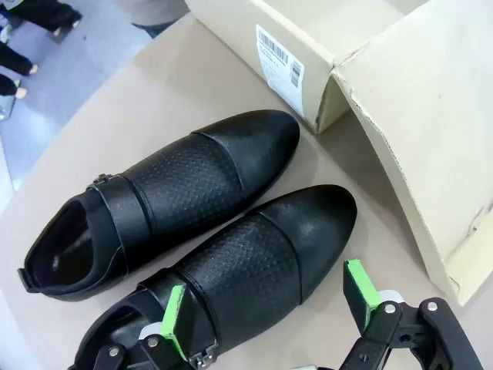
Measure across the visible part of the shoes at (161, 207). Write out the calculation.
Physical size ≈ 7.2 cm
Edges: (137, 163), (182, 243)
Size in the image = √((182 - 137)² + (243 - 163)²) = 92 px
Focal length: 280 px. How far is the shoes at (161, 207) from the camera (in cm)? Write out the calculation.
Depth = focal length × physical size / size in the image = 280 × 7.2 / 92 = 21.9 cm
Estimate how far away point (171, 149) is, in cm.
21.8
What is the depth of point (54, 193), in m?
0.283
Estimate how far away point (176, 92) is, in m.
0.272
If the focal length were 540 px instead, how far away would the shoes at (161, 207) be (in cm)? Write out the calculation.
Depth = focal length × physical size / size in the image = 540 × 7.2 / 92 = 42.3 cm
